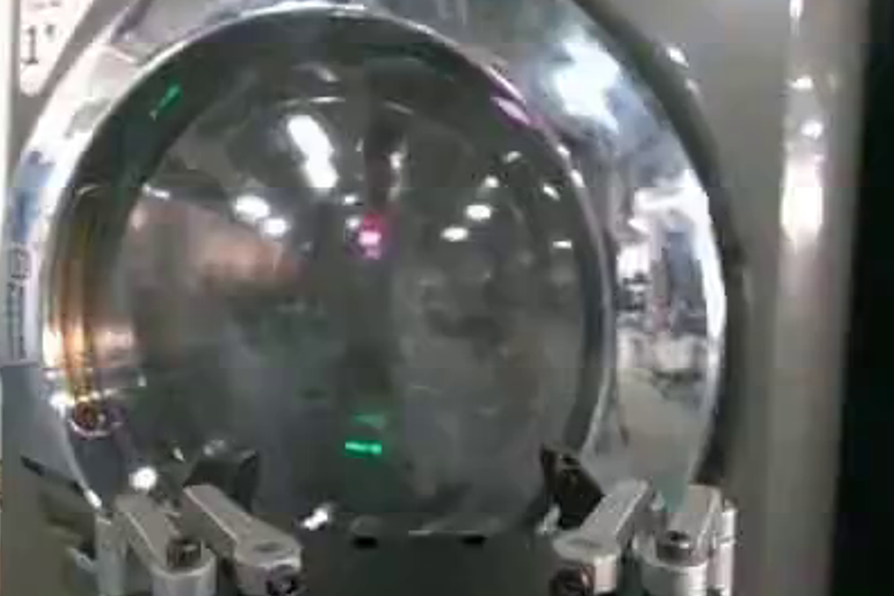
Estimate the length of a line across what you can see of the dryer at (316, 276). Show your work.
True size ≈ 60.7 cm
Opposite edges: (1, 276), (845, 276)
Size in the image = 845 − 1 = 844 px
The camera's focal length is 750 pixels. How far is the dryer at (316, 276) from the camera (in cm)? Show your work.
Depth = focal length × true size ÷ size in the image = 750 × 60.7 ÷ 844 = 53.9 cm
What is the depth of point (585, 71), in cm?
46.8
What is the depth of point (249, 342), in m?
0.62
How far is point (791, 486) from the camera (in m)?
0.44
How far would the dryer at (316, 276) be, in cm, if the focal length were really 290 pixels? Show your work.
Depth = focal length × true size ÷ size in the image = 290 × 60.7 ÷ 844 = 20.9 cm
